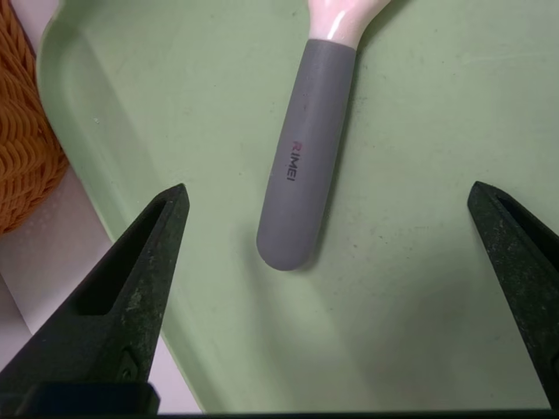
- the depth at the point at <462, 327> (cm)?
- 13.3 centimeters
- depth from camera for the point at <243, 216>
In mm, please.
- 171 millimeters
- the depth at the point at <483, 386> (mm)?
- 134 millimeters
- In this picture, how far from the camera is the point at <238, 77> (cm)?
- 15.7 centimeters
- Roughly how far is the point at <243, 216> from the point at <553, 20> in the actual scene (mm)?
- 130 millimeters
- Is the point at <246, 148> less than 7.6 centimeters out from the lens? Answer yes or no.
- no
